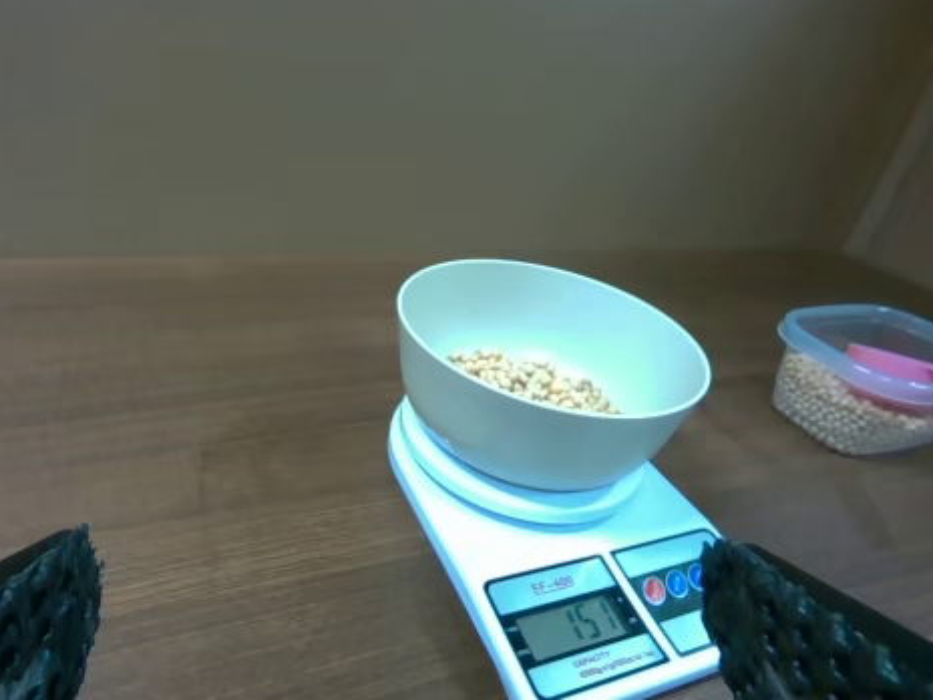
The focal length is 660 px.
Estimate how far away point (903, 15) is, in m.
0.79
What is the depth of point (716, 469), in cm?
43.6
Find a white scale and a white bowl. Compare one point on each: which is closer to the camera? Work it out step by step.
White scale: pixel (570, 562), depth ≈ 31.1 cm
White bowl: pixel (521, 308), depth ≈ 42.5 cm
Comparison: 31.1 < 42.5
Closer to the camera: white scale
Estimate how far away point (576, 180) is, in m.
0.73
